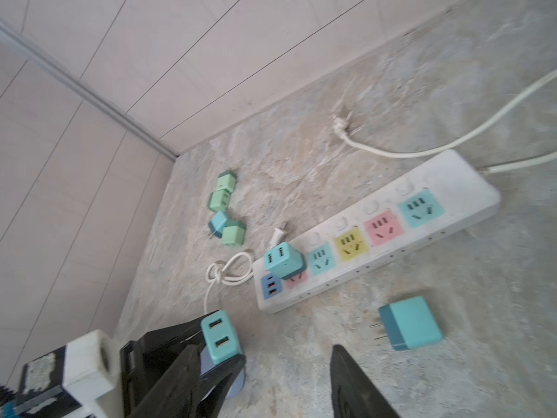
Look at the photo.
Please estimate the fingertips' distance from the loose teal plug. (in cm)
21.1 centimeters
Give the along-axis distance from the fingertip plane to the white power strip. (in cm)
19.5 centimeters
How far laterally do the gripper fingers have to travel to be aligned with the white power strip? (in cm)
Right: 20.9 centimeters
